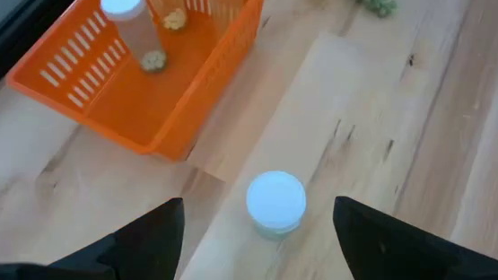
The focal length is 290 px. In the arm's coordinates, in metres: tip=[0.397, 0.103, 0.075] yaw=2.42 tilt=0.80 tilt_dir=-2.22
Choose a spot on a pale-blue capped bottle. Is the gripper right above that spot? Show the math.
Pale-blue capped bottle: at (275, 204)
Spot straight below the gripper: (262, 220)
Offset right in the image ~ 0.006 m
Offset up in the image ~ 0.007 m
Image right, in the arm's axes = (cos(yaw), sin(yaw)) = (cos(2.42), sin(2.42)) = (-0.751, 0.661)
Image up, in the arm's axes = (-sin(yaw), cos(yaw)) = (-0.661, -0.751)
Move = offset right * image right + offset up * image up = 0.006 * (-0.751, 0.661) + 0.007 * (-0.661, -0.751) = (-0.009, -0.001) m
New position = tip + move = (0.397, 0.103) + (-0.009, -0.001) = (0.388, 0.102) m
Length of the move = sqrt((-0.009)**2 + (-0.001)**2) = 0.009 m
Lined up (within 0.02 m)? 0.009 < 0.02, so yes
